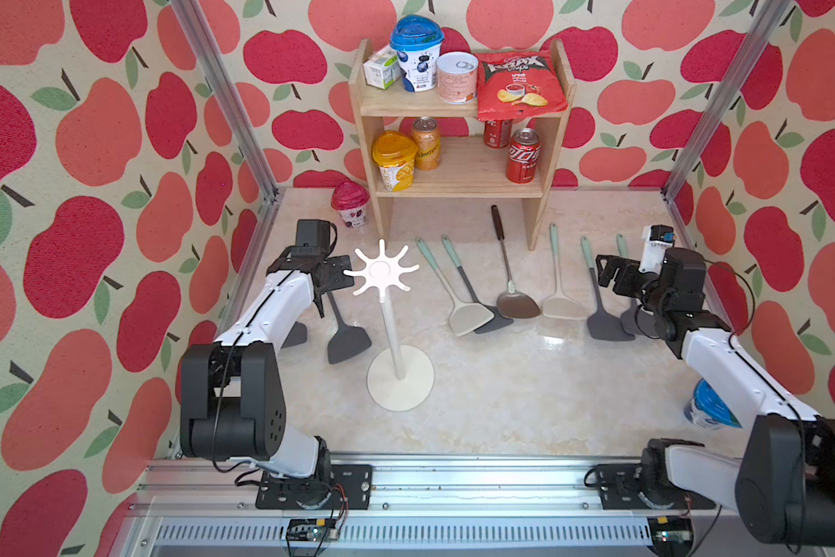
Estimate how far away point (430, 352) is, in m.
0.918
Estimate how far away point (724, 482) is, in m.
0.517
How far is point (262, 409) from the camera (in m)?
0.444
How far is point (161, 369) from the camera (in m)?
0.804
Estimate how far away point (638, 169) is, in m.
1.227
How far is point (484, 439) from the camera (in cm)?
80.9
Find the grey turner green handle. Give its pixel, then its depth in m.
(604, 328), 0.925 m
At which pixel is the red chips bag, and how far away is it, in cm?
(510, 86), 76.0 cm
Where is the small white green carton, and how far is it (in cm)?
(382, 70), 78.4 cm
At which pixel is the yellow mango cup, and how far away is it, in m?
(394, 151), 0.866 m
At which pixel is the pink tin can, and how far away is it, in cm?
(456, 71), 74.5 cm
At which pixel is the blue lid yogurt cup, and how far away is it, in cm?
(417, 39), 75.0 cm
